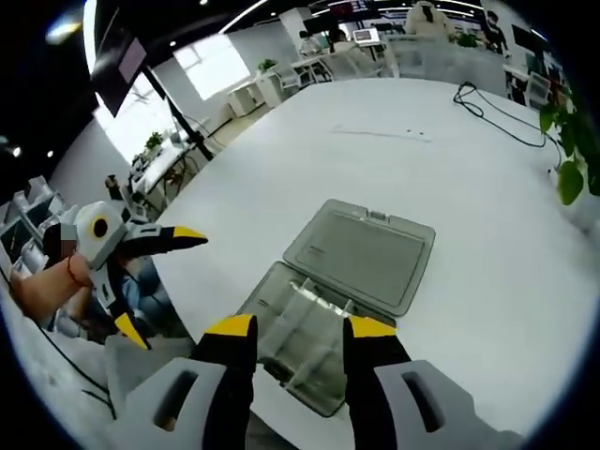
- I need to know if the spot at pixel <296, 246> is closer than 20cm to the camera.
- no
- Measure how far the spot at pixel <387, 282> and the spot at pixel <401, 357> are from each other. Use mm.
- 144mm
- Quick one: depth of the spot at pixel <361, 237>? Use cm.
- 24.3cm
